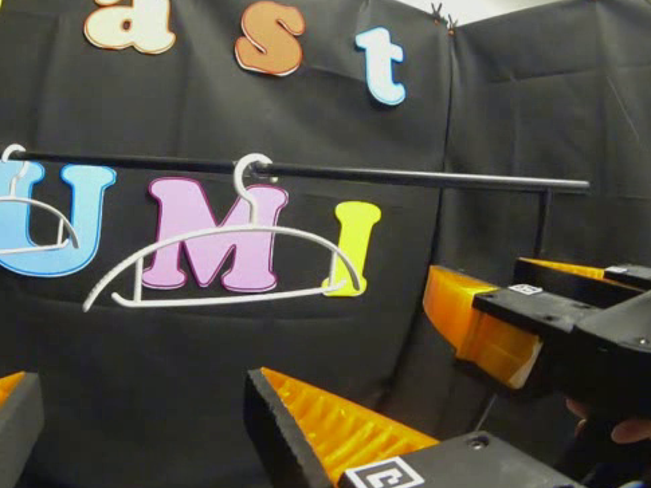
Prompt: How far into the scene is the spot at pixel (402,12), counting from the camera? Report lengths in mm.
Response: 1294 mm from the camera.

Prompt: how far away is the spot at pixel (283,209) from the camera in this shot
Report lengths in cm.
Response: 109.5 cm from the camera.

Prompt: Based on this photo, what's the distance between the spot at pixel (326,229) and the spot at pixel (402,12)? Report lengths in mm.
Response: Best guess: 889 mm.

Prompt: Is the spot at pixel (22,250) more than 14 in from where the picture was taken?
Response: Yes.

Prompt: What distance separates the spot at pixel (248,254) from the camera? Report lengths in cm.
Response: 103.7 cm or so.

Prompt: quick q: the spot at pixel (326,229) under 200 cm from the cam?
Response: Yes.

